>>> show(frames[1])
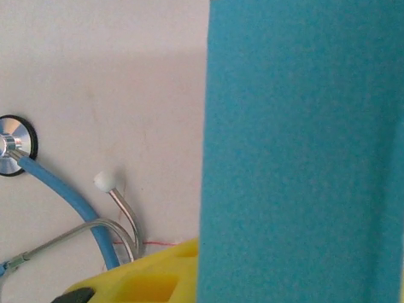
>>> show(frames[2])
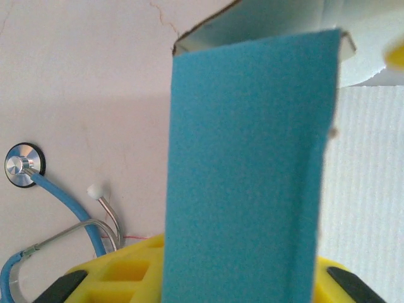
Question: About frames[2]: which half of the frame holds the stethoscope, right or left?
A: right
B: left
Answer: B

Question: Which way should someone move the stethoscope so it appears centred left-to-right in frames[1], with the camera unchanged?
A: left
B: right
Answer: B

